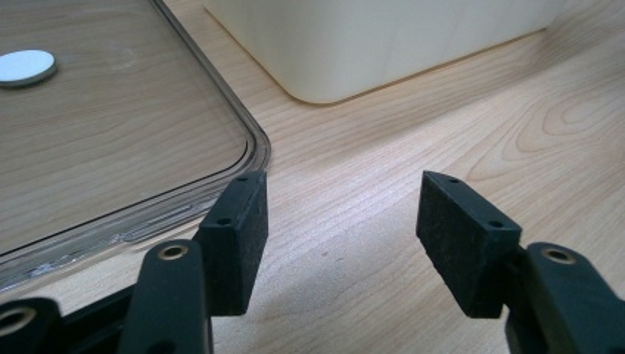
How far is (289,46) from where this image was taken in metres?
0.171

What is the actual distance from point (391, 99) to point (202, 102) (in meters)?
0.118

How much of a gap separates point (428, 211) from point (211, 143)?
11.8 cm

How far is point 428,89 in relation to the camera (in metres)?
0.218

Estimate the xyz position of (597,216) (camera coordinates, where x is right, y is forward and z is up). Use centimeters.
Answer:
(14.0, 15.6, -1.9)

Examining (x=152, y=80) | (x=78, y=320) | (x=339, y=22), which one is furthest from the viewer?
(x=152, y=80)

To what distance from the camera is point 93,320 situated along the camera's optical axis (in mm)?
59

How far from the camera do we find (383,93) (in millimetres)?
211

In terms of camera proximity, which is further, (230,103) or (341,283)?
(230,103)

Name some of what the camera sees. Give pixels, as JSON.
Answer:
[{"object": "clear lid", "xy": [251, 139]}]

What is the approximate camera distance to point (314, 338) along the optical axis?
112 millimetres

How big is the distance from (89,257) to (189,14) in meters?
0.219

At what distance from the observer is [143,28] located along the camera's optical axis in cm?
24.3

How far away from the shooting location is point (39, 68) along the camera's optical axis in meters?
0.192

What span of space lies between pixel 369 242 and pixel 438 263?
0.167ft

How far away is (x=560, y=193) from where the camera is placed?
0.164 metres

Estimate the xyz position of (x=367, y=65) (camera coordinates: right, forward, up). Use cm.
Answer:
(3.2, 18.7, 6.5)

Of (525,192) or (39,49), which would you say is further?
(39,49)
